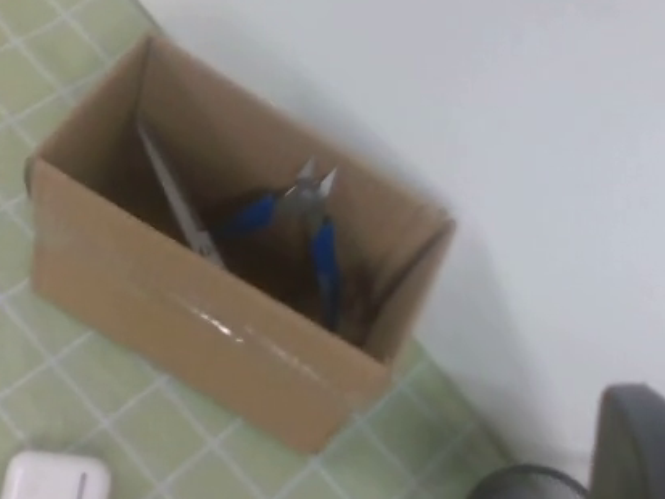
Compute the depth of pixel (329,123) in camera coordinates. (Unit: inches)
26.9 inches
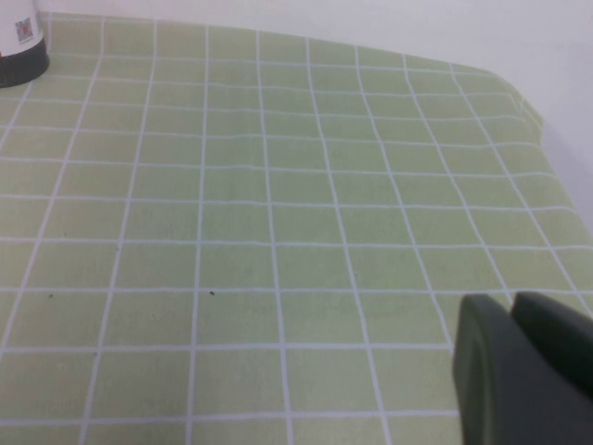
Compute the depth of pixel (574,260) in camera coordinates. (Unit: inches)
15.7 inches
